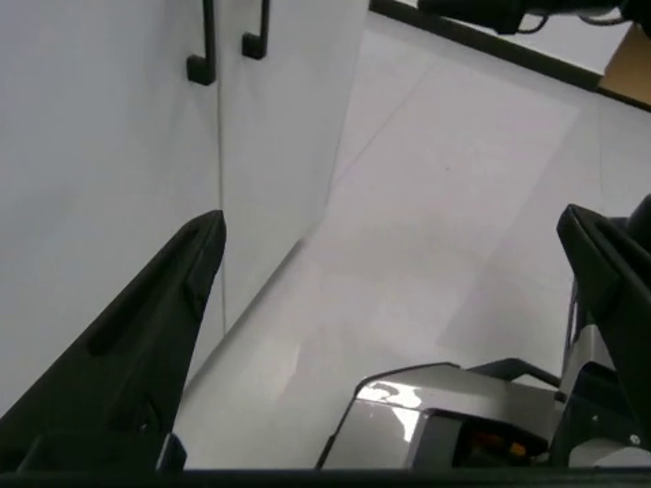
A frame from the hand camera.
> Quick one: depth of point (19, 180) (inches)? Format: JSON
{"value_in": 11.8}
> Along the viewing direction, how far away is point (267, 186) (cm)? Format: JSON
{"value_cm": 66.5}
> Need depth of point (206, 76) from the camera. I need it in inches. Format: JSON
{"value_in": 15.7}
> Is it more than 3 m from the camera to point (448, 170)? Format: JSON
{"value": false}
